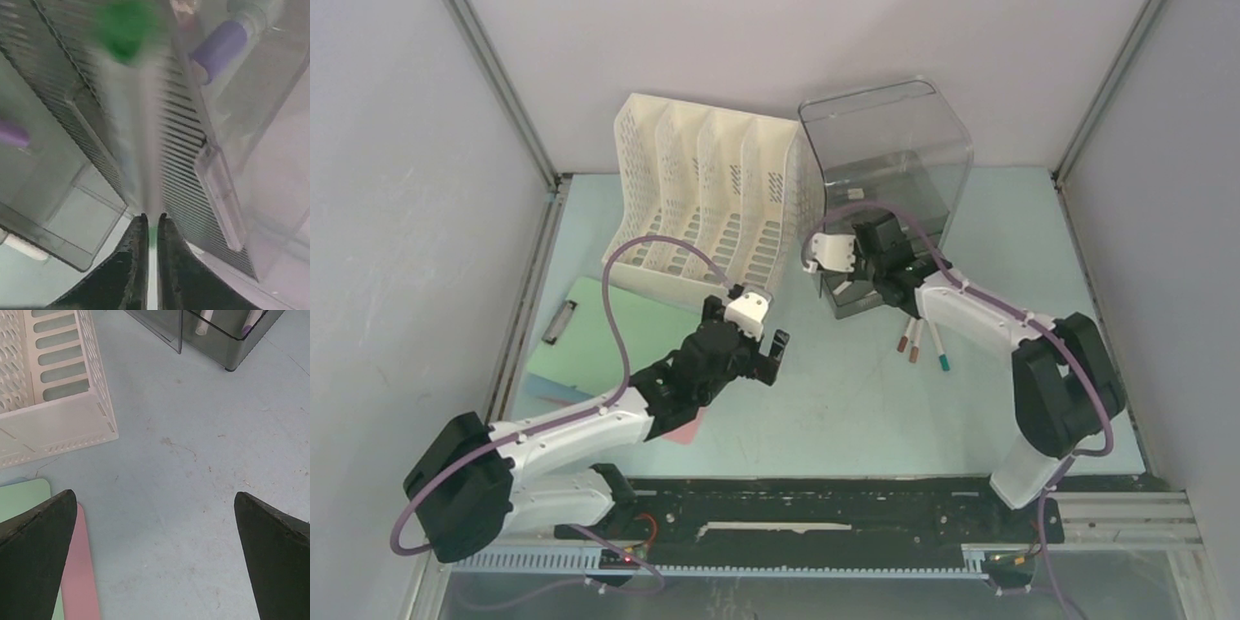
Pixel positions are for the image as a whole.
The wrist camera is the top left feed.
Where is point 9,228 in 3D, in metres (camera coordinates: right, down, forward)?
(-0.095, 0.048, 0.285)

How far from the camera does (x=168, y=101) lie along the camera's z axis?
0.119 meters

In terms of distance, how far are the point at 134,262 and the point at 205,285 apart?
19 millimetres

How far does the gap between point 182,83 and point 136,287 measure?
5.1 centimetres

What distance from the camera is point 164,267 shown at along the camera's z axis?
97 millimetres

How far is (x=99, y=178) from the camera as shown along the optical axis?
32.7 cm

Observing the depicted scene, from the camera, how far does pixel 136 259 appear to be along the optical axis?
0.100 metres

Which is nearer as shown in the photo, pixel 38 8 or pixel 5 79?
pixel 38 8

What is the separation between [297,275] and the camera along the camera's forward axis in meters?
0.620

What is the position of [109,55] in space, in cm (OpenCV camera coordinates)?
(-1.2, -2.6, 11.8)

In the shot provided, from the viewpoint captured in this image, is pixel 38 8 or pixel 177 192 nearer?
pixel 38 8

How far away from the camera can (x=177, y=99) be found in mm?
115

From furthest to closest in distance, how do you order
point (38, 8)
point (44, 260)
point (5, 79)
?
point (44, 260) → point (5, 79) → point (38, 8)

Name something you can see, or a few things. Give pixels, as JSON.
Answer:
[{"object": "blurred green-capped marker", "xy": [128, 80]}]

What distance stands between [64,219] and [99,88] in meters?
0.202

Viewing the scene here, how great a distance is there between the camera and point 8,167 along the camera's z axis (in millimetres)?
276

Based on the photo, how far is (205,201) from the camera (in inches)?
6.09

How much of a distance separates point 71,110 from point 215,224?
73 mm
